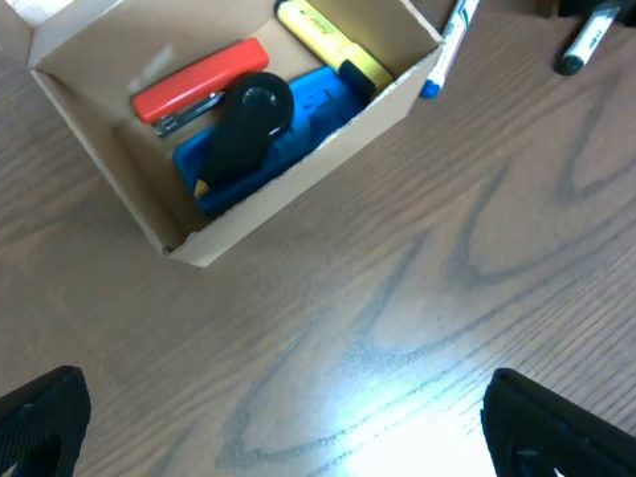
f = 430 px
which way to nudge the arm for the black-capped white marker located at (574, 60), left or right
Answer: right
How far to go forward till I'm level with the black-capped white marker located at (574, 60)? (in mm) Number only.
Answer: 270
